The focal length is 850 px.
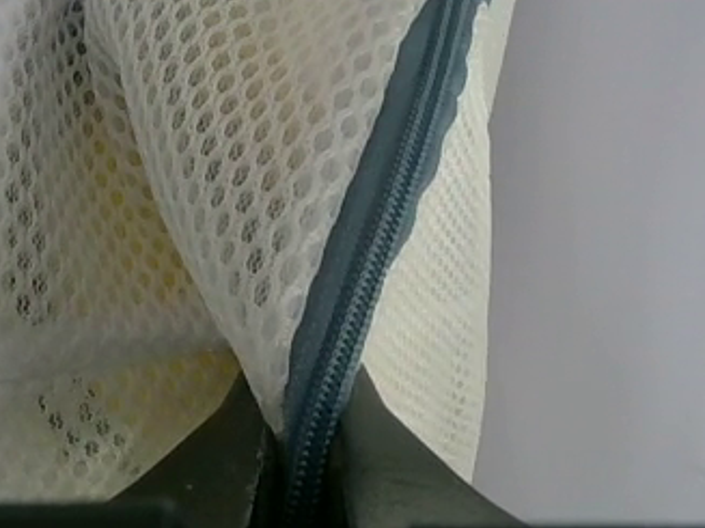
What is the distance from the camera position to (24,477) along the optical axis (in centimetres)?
13.0

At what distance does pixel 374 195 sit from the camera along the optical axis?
10.2 cm

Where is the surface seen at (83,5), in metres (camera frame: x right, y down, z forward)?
(-0.046, -0.044, 0.140)

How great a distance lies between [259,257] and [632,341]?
0.694 metres

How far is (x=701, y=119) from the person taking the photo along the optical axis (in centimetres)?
73.5

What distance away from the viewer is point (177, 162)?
0.110m

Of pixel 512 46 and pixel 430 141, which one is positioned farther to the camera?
pixel 512 46

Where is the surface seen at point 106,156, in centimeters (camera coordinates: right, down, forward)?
(-4.1, -1.8, 13.9)

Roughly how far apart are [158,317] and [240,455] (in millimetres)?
50

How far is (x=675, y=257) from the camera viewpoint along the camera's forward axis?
0.736m

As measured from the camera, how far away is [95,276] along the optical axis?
0.135 meters

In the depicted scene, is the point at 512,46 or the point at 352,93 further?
the point at 512,46

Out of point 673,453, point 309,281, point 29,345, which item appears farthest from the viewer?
point 673,453

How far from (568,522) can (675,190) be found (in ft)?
2.481

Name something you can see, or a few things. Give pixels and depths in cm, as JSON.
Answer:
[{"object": "laundry bag", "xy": [233, 93], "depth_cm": 11.0}]

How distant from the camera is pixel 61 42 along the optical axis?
136 millimetres

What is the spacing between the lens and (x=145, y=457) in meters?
0.135

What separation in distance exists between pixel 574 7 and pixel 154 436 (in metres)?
0.724
